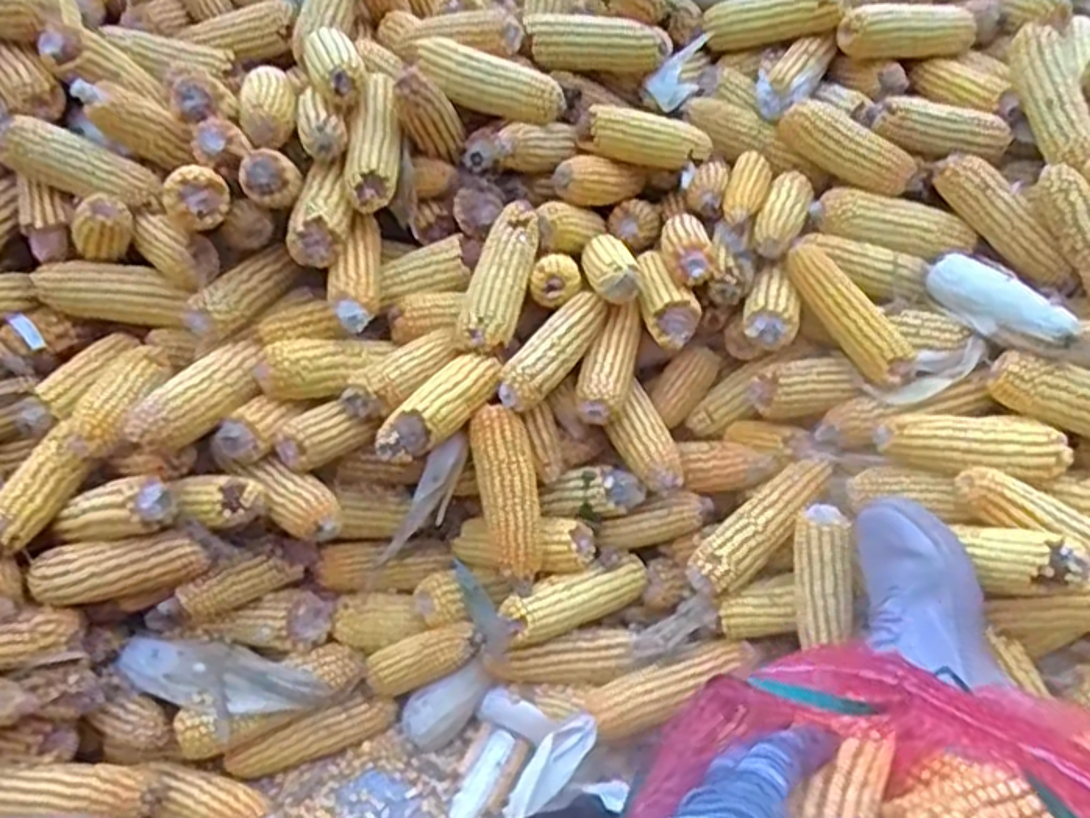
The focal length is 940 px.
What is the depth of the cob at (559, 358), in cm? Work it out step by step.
Edges: (603, 300), (504, 406)
True size ≈ 13.7 cm
Apparent size = √((603 - 504)² + (406 - 300)²) = 145 px
Distance = focal length × true size / apparent size = 940 × 13.7 / 145 = 88.8 cm
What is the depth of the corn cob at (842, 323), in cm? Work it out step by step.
Edges: (792, 246), (903, 380)
True size ≈ 16.4 cm
Apparent size = √((903 - 792)² + (380 - 246)²) = 174 px
Distance = focal length × true size / apparent size = 940 × 16.4 / 174 = 88.6 cm
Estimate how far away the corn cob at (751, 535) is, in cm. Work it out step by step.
Edges: (695, 590), (831, 461)
True size ≈ 17.6 cm
Apparent size = √((831 - 695)² + (590 - 461)²) = 187 px
Distance = focal length × true size / apparent size = 940 × 17.6 / 187 = 88.5 cm
